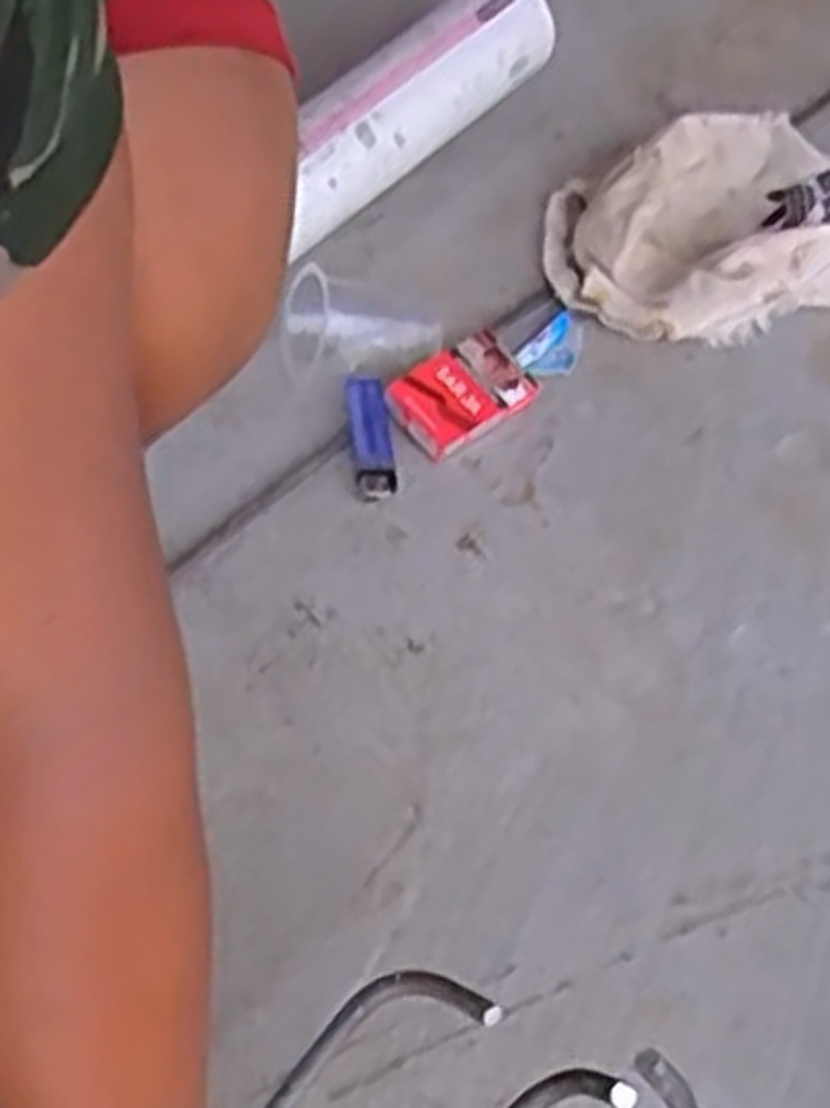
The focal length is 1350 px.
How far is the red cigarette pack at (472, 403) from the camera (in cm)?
82.6
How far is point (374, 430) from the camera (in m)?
0.803
